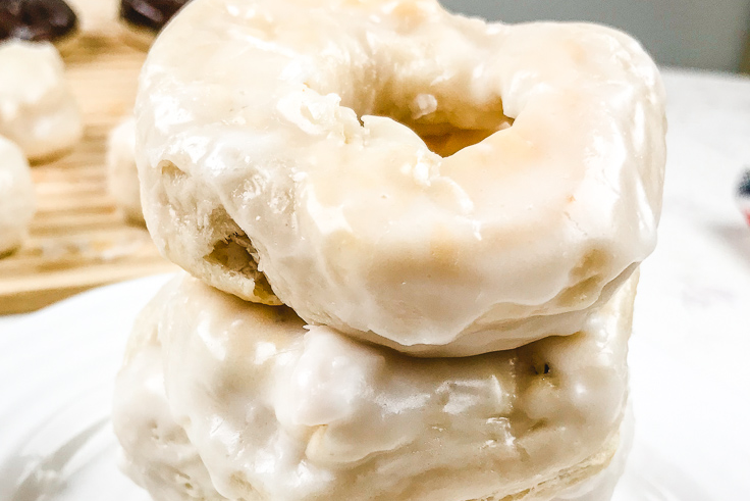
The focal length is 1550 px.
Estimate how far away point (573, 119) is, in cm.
24.9
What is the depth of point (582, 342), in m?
0.257
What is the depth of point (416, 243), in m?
0.233
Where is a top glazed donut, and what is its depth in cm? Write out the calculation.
Pixel: (399, 165)
Edge pixels: (137, 128), (657, 198)
Size in pixels = √((657 − 137)² + (198 − 128)²) = 525 px
True size ≈ 8.4 cm
Depth = focal length × true size ÷ size in pixels = 1550 × 8.4 ÷ 525 = 24.8 cm
